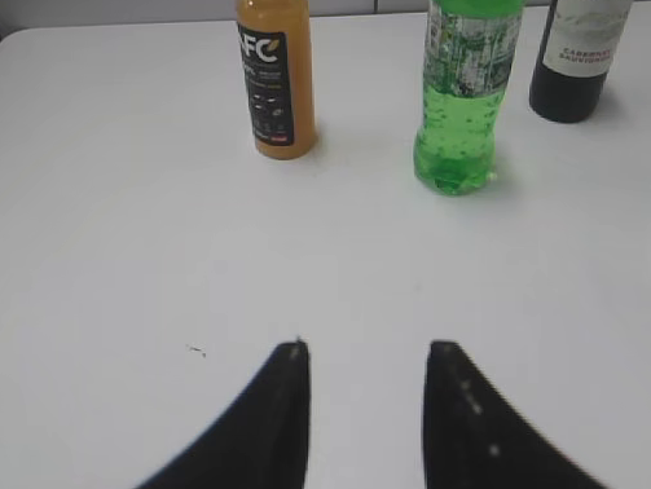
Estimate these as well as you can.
Seen from the camera, pixel x=124, y=312 lies at a depth of 437 millimetres.
Seen from the camera, pixel x=64, y=488 lies at a depth of 359 millimetres.
Seen from the camera, pixel x=545, y=317 lies at a depth of 431 millimetres.
Seen from the camera, pixel x=265, y=29 lies at a depth of 452 millimetres.
